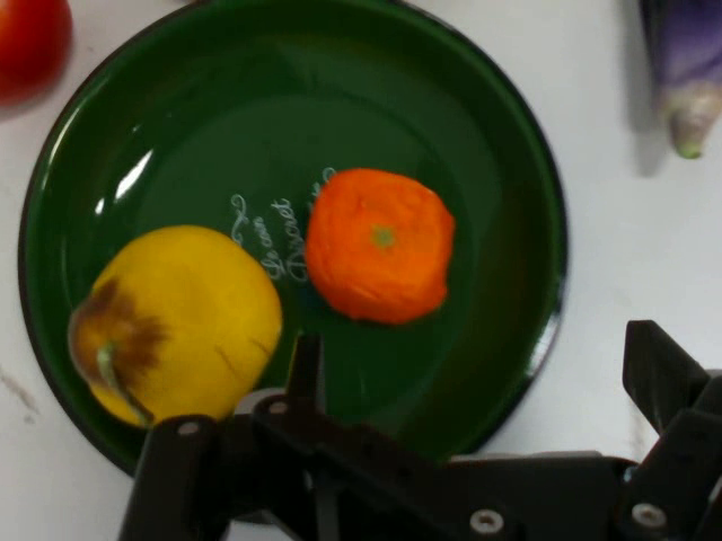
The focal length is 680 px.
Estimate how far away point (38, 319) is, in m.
0.276
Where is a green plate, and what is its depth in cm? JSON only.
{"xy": [339, 103], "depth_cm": 30.9}
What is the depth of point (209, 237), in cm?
25.2
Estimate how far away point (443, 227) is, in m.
0.258
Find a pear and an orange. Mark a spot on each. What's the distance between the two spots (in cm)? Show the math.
Pear: pixel (182, 322), depth ≈ 23.3 cm
Orange: pixel (380, 244), depth ≈ 25.0 cm
Difference across the image ≈ 7.4 cm
Depth difference = 25.0 - 23.3 = 1.7 cm
Straight-line distance = √(difference across the image² + depth difference²) = √(7.4² + 1.7²) = 7.6 cm
